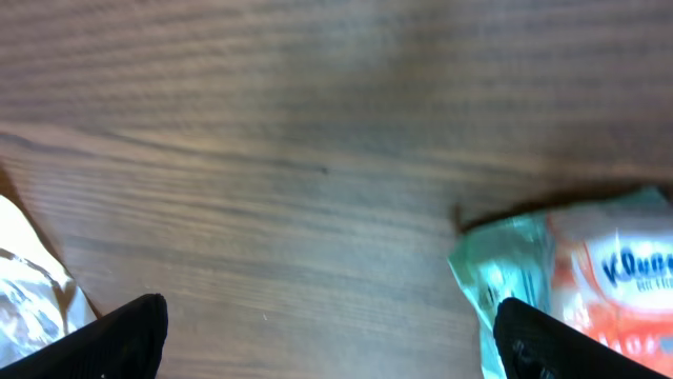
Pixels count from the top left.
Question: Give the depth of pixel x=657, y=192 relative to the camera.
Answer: Approximately 12.9 cm

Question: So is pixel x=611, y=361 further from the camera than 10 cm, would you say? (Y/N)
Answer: N

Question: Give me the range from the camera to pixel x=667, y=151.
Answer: Approximately 12.2 cm

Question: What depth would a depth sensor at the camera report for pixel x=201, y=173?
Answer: Approximately 16.8 cm

